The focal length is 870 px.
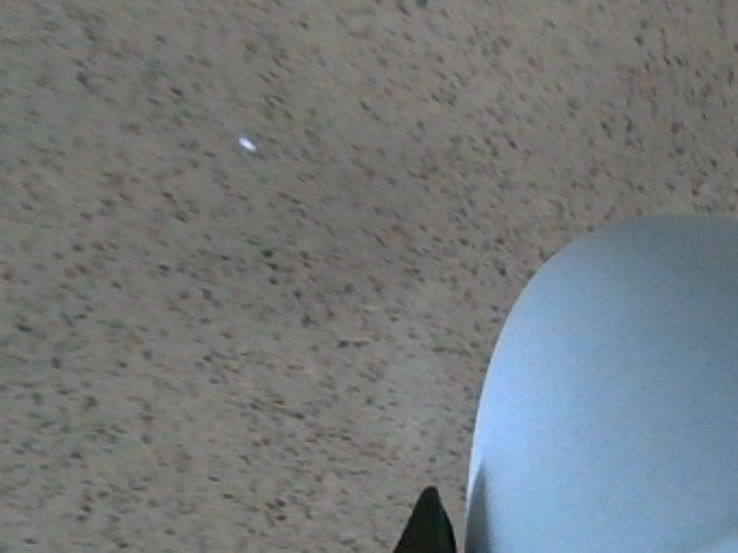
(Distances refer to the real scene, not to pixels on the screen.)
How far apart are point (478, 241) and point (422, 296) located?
0.022 m

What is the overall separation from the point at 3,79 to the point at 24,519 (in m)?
0.122

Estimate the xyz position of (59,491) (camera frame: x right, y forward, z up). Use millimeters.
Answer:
(-86, 236, -59)

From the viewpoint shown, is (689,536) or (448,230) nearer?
(689,536)

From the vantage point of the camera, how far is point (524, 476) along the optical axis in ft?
0.287

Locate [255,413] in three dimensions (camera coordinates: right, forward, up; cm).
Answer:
(-3.2, 23.9, -3.8)

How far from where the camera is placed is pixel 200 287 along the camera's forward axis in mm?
241

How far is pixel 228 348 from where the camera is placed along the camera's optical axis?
0.240 m

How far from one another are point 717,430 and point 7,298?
0.212 meters

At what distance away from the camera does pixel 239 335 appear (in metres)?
0.241

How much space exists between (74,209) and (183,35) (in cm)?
5.7

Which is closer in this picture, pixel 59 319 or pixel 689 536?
pixel 689 536

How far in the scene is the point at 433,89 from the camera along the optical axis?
248 millimetres

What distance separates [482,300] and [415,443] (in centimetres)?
4.4

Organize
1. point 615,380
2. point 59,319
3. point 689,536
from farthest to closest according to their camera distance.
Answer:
1. point 59,319
2. point 615,380
3. point 689,536

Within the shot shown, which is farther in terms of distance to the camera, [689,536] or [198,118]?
[198,118]

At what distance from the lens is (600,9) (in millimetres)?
251

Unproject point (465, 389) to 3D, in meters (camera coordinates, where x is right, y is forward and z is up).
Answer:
(0.027, 0.242, -0.032)

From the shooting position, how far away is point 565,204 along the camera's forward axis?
247 mm

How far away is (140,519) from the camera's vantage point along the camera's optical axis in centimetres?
23.6

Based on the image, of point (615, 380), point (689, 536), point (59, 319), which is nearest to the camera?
point (689, 536)

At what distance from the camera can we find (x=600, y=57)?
250 mm

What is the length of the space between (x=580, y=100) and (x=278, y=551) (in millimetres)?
153
